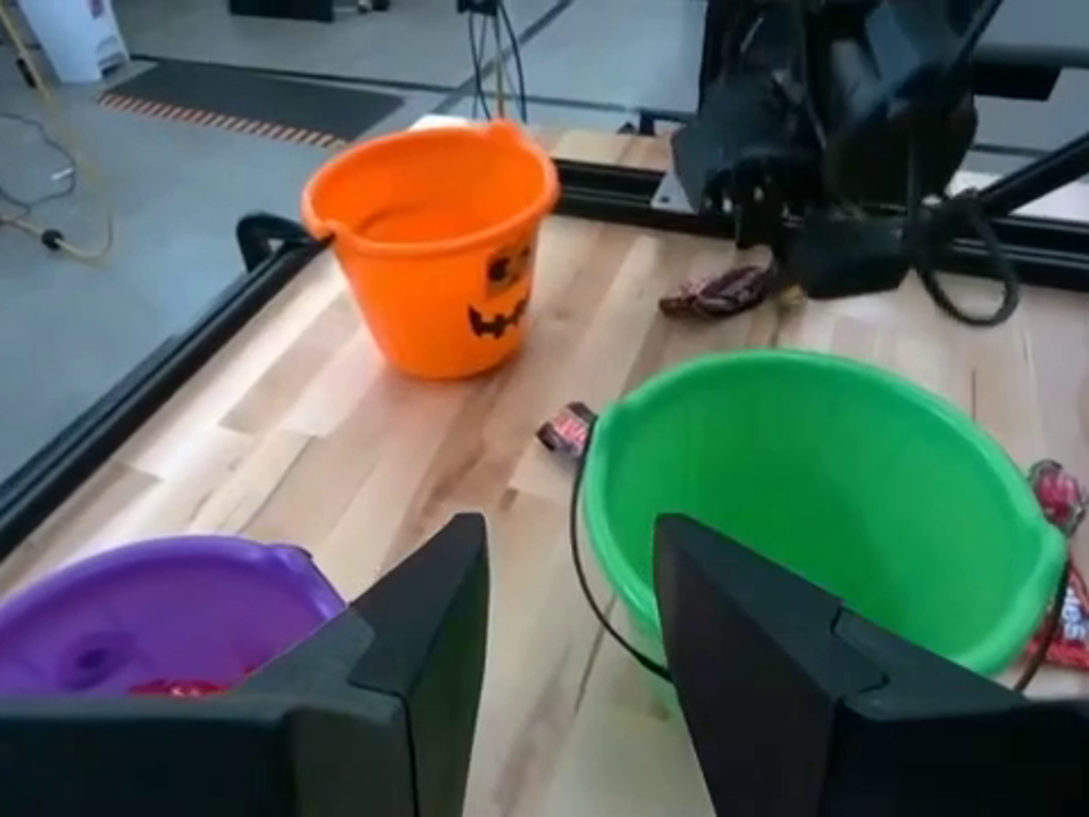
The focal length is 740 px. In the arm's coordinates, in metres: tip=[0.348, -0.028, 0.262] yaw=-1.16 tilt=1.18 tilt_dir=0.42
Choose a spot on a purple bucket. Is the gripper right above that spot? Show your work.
Purple bucket: at (184, 609)
Going straight down, the gripper lands: below the picture
Gap right in the picture ≈ -0.146 m
Gap up in the picture ≈ 0.098 m
Picture right, in the arm's axes = (cos(yaw), sin(yaw)) = (cos(-1.16), sin(-1.16)) = (0.399, -0.917)
Picture up, in the arm's axes = (-sin(yaw), cos(yaw)) = (0.917, 0.399)
Move = gap right × picture right + gap up × picture up = -0.146 × (0.399, -0.917) + 0.098 × (0.917, 0.399) = (0.032, 0.173) m
Target = tip + move = (0.348, -0.028) + (0.032, 0.173) = (0.380, 0.145) m
Distance to move = √(0.032² + 0.173²) = 0.176 m
Lined up (within 0.02 m)? 0.176 ≥ 0.02, so no
